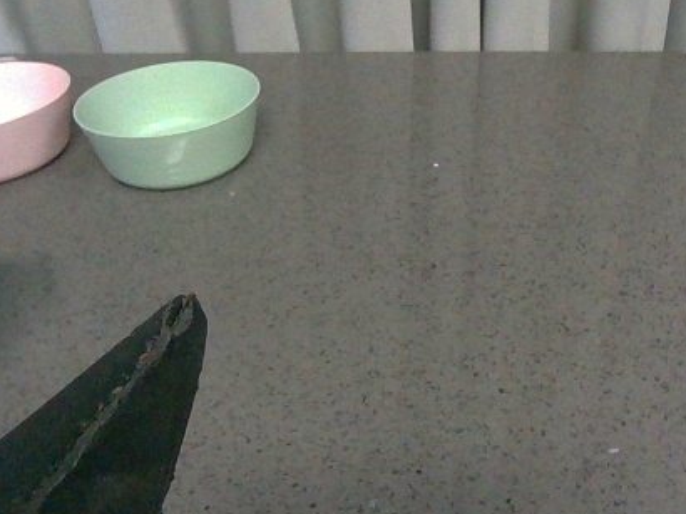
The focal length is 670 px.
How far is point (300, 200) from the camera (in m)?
0.41
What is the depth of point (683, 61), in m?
0.60
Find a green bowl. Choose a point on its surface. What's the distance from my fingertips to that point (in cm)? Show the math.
Where the fingertips would meet: at (453, 308), depth ~ 10.0 cm
Green bowl: at (171, 149), depth ~ 39.2 cm
Forward = object depth - fingertip depth = 39.2 - 10.0 = 29.2 cm
Right of the fingertips ~ -14.3 cm
Down from the fingertips ~ -2.8 cm
Total distance = sqrt(forward**2 + right**2 + down**2) = sqrt(29.2**2 + (-14.3)**2 + (-2.8)**2) = 32.6 cm
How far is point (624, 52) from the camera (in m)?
0.62
